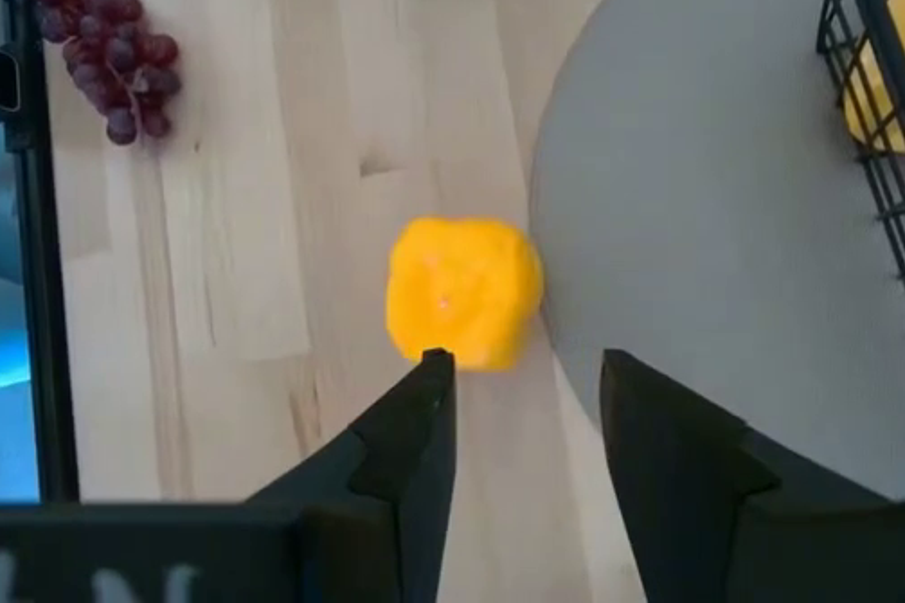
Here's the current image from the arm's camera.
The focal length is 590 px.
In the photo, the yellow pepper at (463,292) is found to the left of the gripper.
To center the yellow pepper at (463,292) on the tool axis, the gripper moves 11mm to the left and 29mm down.
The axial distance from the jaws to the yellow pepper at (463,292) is 115mm.
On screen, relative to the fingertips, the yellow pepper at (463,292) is higher.
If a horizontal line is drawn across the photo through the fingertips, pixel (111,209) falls above it.
